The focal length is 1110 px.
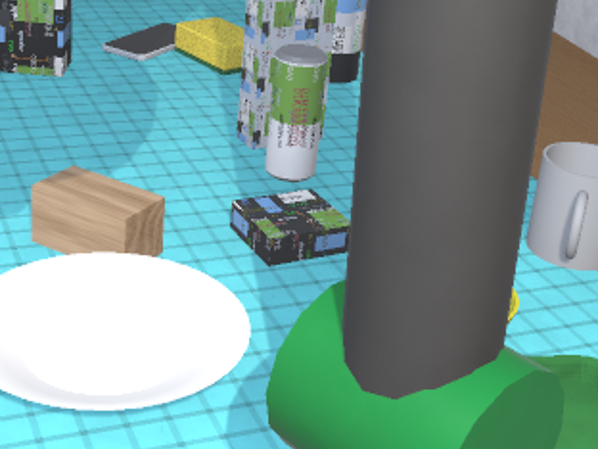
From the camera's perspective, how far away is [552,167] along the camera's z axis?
3.316 feet

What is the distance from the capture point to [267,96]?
3.910 ft

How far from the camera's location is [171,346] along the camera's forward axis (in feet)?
2.790

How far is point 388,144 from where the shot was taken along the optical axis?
464 millimetres

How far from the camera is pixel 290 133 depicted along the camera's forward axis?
111.8cm

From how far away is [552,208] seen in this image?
1020 mm

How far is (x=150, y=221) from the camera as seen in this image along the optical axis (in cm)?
95.4

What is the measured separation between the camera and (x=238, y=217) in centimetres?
102.2

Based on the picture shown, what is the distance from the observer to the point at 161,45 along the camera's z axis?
1481 mm
